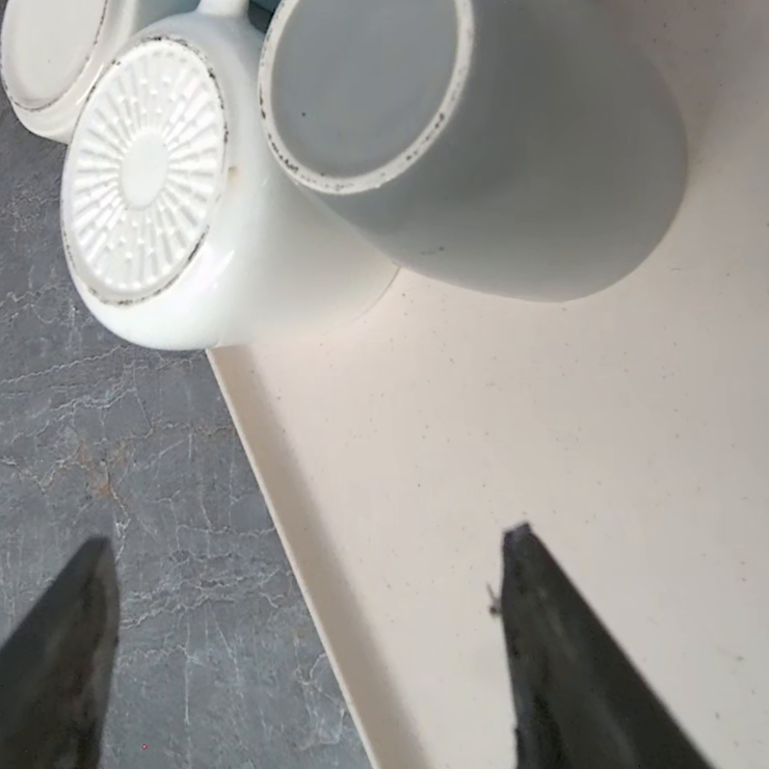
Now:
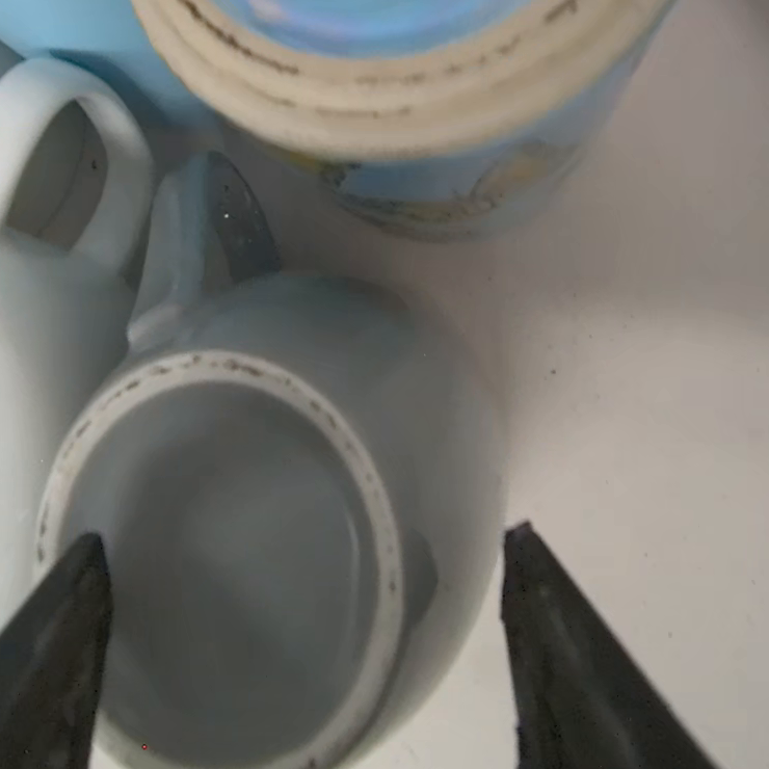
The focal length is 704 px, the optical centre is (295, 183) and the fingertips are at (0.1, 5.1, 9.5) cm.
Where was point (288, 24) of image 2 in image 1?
out of view
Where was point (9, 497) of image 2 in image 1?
[247, 144]
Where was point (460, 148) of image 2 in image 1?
out of view
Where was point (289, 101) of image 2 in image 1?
out of view
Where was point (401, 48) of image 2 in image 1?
out of view
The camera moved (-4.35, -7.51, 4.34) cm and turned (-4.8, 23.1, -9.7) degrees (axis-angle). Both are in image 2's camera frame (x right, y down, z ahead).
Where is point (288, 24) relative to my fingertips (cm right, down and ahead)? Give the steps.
Same point in image 1: out of view, so can't triangulate
Estimated depth ≈ 8.6 cm
Right of the camera = (x − centre x) × depth ÷ focal length = (288 − 295) × 8.6 ÷ 704 = -0.1 cm
Down from the camera = (y − centre y) × depth ÷ focal length = (24 − 183) × 8.6 ÷ 704 = -1.9 cm
Offset = (right, down, depth) − fingertips = (-0.1, -1.9, 8.6) − (0.1, 5.1, 9.5) = (-0.2, -7.0, -0.9) cm
Between the fingers? no
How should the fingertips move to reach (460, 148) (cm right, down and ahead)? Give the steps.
Same point in image 1: out of view, so can't triangulate
Estimated depth ≈ 8.3 cm
Right of the camera = (x − centre x) × depth ÷ focal length = (460 − 295) × 8.3 ÷ 704 = 1.9 cm
Down from the camera = (y − centre y) × depth ÷ focal length = (148 − 183) × 8.3 ÷ 704 = -0.4 cm
Offset = (right, down, depth) − fingertips = (1.9, -0.4, 8.3) − (0.1, 5.1, 9.5) = (1.8, -5.5, -1.2) cm
Between the fingers? no
